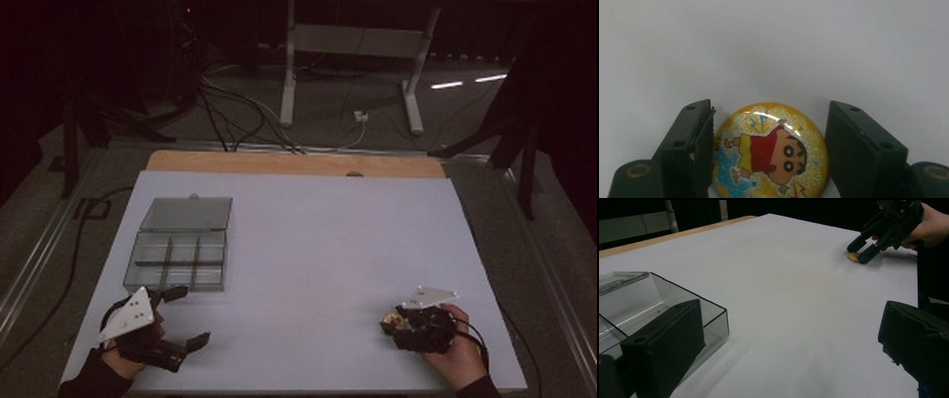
1. what depth is the spot at pixel (731, 91) at
A. 5.5 centimetres
B. 11.9 centimetres
B. 11.9 centimetres
2. What's the distance from my viewpoint to the badge at (769, 160)?
A. 8.7 centimetres
B. 13.2 centimetres
C. 3.8 centimetres
D. 5.7 centimetres
A. 8.7 centimetres
3. which is deeper the spot at pixel (894, 190) or the spot at pixel (937, 40)
A. the spot at pixel (937, 40)
B. the spot at pixel (894, 190)
A. the spot at pixel (937, 40)
4. dist the spot at pixel (707, 121) to the badge at (769, 160)?
A. 9.1 centimetres
B. 2.3 centimetres
C. 4.6 centimetres
B. 2.3 centimetres
5. How much more remote from the camera is the spot at pixel (752, 96) than the spot at pixel (697, 130)?
A. 2.0 centimetres
B. 3.0 centimetres
C. 4.3 centimetres
D. 1.4 centimetres
C. 4.3 centimetres
6. The spot at pixel (799, 132) and the spot at pixel (937, 40): distance?
A. 5.8 centimetres
B. 9.3 centimetres
C. 24.0 centimetres
D. 14.9 centimetres
B. 9.3 centimetres
7. What's the camera depth reading for the spot at pixel (707, 121)?
A. 4.3 centimetres
B. 16.4 centimetres
C. 8.4 centimetres
D. 31.9 centimetres
C. 8.4 centimetres
8. Give me the depth of the spot at pixel (799, 132).
A. 5.3 centimetres
B. 3.1 centimetres
C. 9.1 centimetres
D. 1.9 centimetres
C. 9.1 centimetres
